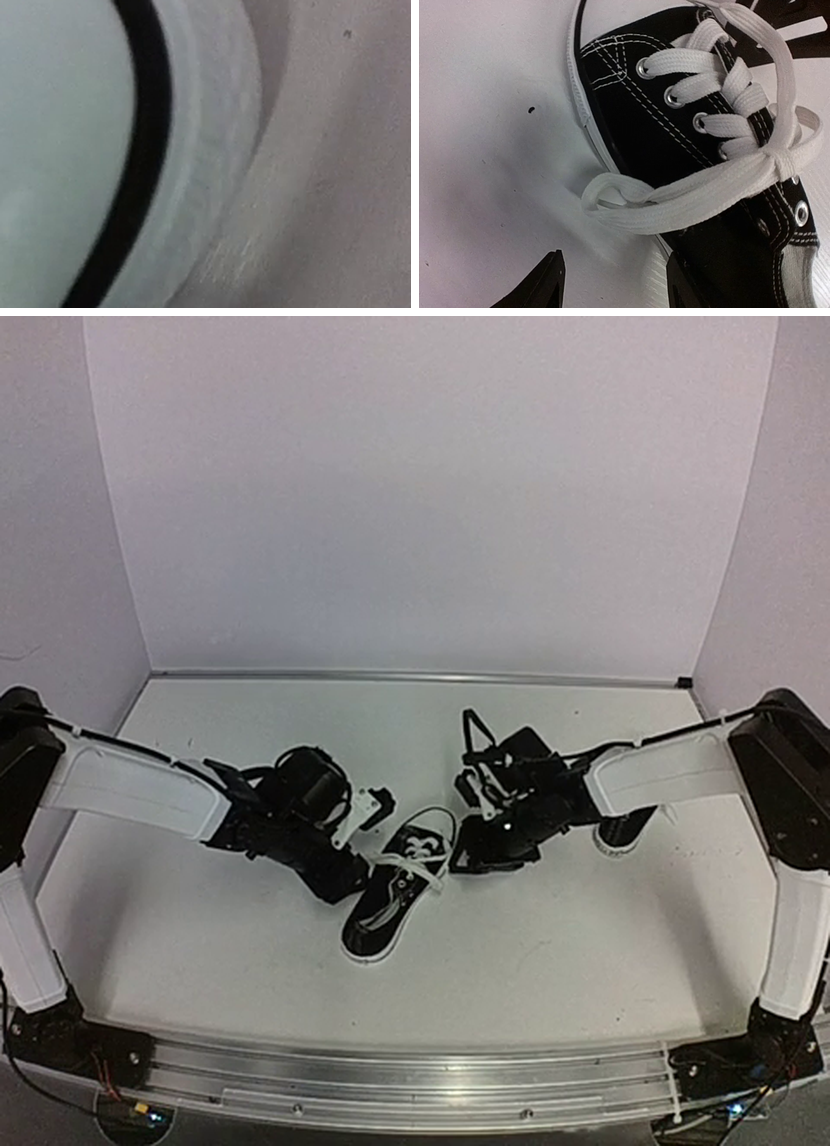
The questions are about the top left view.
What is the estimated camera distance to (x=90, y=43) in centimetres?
6.4

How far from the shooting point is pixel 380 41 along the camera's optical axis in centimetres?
8.9

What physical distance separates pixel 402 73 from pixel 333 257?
0.109ft

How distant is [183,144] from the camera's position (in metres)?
0.068

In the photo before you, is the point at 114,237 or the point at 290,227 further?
the point at 290,227

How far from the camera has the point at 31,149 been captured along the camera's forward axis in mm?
63

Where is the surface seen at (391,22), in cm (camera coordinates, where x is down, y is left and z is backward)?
(-2.2, -3.3, -8.9)

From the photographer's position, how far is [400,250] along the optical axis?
0.289ft

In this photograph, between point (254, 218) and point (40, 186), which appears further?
point (254, 218)

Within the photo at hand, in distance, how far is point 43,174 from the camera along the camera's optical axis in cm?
6.3

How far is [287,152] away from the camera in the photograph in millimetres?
92

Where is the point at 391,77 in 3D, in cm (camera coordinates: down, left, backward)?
(-1.3, -3.2, -8.9)

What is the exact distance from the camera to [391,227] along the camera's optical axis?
8.8 cm

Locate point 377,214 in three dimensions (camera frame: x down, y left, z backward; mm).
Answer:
(10, -30, -89)

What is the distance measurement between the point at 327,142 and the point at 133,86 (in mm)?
40

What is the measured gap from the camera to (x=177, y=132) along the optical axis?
0.067 metres

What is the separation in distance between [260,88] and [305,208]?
21 mm

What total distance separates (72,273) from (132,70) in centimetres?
2.6

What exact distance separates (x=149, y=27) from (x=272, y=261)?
0.047 m

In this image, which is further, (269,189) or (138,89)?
(269,189)
